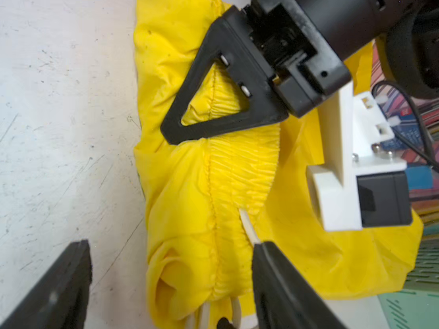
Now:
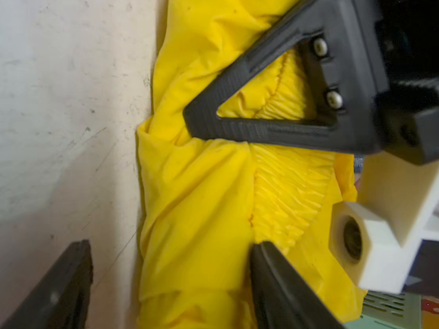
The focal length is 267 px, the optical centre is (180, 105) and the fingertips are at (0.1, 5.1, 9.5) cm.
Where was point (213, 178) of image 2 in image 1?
[176, 169]
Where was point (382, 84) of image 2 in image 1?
[268, 71]
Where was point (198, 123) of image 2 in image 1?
[171, 134]
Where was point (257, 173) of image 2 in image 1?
[210, 159]
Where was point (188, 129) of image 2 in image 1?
[166, 140]
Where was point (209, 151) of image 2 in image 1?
[174, 151]
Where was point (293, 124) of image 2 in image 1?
[231, 116]
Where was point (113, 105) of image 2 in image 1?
[106, 139]
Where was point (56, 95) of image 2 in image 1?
[67, 141]
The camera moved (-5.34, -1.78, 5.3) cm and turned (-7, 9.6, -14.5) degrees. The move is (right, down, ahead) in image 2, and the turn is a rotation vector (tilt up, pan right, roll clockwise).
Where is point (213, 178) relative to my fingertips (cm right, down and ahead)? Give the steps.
In image 1: (176, 169)
Lens distortion: small
With the camera's turn undone = (176, 169) rotated by (7, -9.6, 14.5) degrees = (120, 128)
Parallax in x = 120 − 213 = -93 px
Pixels from centre = 120 − 180 = -60 px
Depth = (focal length × move right − pixels from centre × move ahead) / parallax = (267 × (-5.34) − (-60) × 5.3) / (-93) = (-1425.78 − (-318)) / (-93) = -1107.78 / (-93) = 11.9 cm
Right of the camera ≈ 1.4 cm
Down from the camera ≈ 3.0 cm
Offset = (right, down, depth) − fingertips = (1.4, 3.0, 11.9) − (0.1, 5.1, 9.5) = (1.3, -2.1, 2.4) cm
Between the fingers? no
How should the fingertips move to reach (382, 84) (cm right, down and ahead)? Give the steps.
In image 1: (268, 71)
Lens distortion: small
With the camera's turn undone = (268, 71) rotated by (7, -9.6, 14.5) degrees = (232, 57)
Parallax in x = 232 − 382 = -150 px
Pixels from centre = 232 − 180 = 52 px
Depth = (focal length × move right − pixels from centre × move ahead) / parallax = (267 × (-5.34) − 52 × 5.3) / (-150) = (-1425.78 − 275.6) / (-150) = -1701.38 / (-150) = 11.3 cm
Right of the camera = (x − centre x) × depth / focal length = (382 − 180) × 11.3 / 267 = 8.5 cm
Down from the camera = (y − centre y) × depth / focal length = (84 − 105) × 11.3 / 267 = -0.9 cm
Offset = (right, down, depth) − fingertips = (8.5, -0.9, 11.3) − (0.1, 5.1, 9.5) = (8.4, -6.0, 1.8) cm
Between the fingers? no
